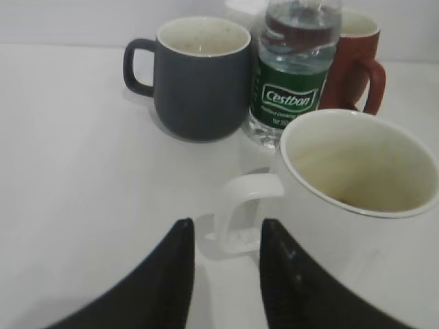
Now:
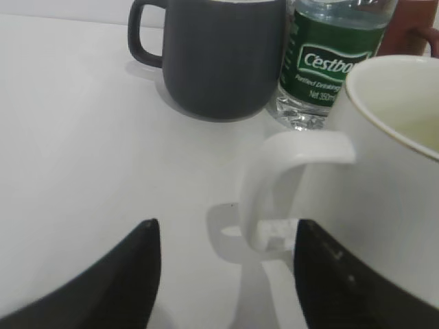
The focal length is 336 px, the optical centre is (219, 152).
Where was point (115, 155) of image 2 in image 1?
[121, 178]
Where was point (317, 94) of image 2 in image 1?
[278, 121]
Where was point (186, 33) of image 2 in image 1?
[172, 78]
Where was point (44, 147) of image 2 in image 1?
[63, 174]
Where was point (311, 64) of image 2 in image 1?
[271, 99]
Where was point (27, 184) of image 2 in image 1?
[55, 207]
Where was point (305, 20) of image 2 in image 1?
[265, 66]
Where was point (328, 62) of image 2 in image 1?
[284, 98]
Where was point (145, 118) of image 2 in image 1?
[142, 143]
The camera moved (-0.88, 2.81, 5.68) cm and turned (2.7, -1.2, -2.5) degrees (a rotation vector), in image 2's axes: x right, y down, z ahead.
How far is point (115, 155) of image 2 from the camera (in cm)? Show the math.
Match in image 1: (121, 178)
Lens distortion: small
Without the rotation = (121, 178) rotated by (-2.7, 1.2, 2.5) degrees = (127, 190)
Parallax in y = 190 − 155 = 35 px
Pixels from centre = 190 − 152 = 38 px
Depth = (focal length × move down − pixels from centre × move ahead) / parallax = (336 × 2.81 − 38 × 5.68) / 35 = (944.16 − 215.84) / 35 = 728.32 / 35 = 20.8 cm
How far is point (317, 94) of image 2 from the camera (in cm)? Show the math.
Match in image 1: (278, 121)
Lens distortion: small
Without the rotation = (278, 121) rotated by (-2.7, 1.2, 2.5) degrees = (286, 140)
Parallax in y = 140 − 94 = 46 px
Pixels from centre = 140 − 152 = -12 px
Depth = (focal length × move down − pixels from centre × move ahead) / parallax = (336 × 2.81 − (-12) × 5.68) / 46 = (944.16 − (-68.16)) / 46 = 1012.32 / 46 = 22.0 cm
